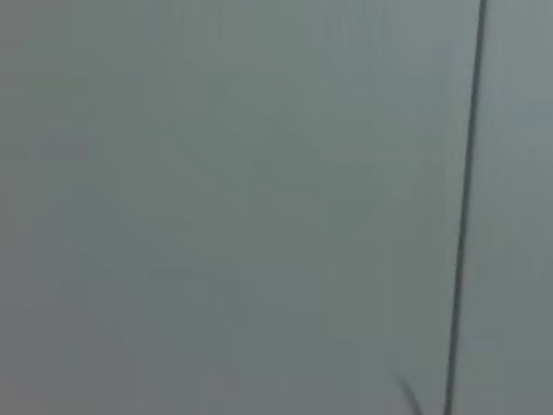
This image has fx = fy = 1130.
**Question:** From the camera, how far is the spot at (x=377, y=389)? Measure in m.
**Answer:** 0.604

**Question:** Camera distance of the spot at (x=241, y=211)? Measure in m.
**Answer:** 0.573

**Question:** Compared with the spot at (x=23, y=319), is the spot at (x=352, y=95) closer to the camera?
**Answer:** no

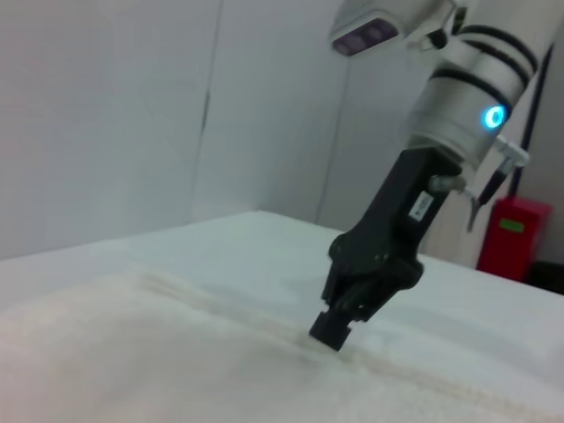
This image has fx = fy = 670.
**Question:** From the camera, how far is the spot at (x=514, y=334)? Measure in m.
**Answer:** 0.609

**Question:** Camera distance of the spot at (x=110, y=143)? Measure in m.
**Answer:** 0.631

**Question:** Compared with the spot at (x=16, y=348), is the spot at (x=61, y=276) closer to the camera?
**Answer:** no

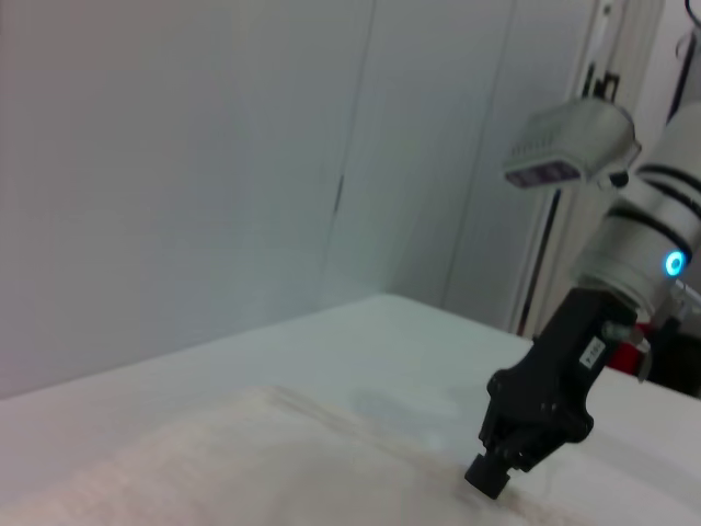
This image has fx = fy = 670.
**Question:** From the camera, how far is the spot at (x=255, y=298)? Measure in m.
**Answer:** 0.648

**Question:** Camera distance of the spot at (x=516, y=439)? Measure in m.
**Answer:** 0.378

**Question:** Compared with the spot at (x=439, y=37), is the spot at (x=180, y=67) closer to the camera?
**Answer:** yes

